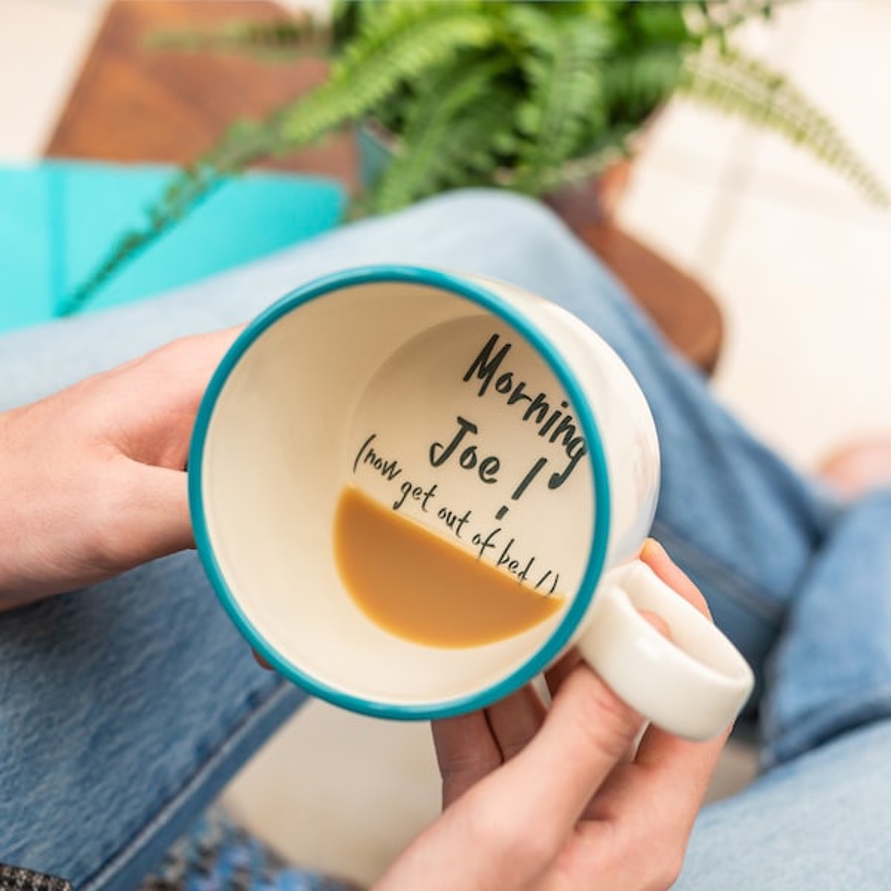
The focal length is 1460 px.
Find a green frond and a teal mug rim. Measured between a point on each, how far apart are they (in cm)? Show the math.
Green frond: pixel (177, 204), depth ≈ 55.2 cm
Teal mug rim: pixel (594, 461), depth ≈ 27.8 cm
Difference across the image ≈ 16.1 cm
Depth difference = 55.2 - 27.8 = 27.4 cm
Straight-line distance = sqrt(difference across the image^2 + depth difference^2) = sqrt(16.1^2 + 27.4^2) = 31.8 cm
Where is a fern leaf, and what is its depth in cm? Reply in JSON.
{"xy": [777, 113], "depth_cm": 55.8}
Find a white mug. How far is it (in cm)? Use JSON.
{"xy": [452, 471], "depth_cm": 33.2}
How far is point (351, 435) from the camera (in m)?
0.351
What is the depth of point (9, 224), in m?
0.652
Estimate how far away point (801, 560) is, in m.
0.555
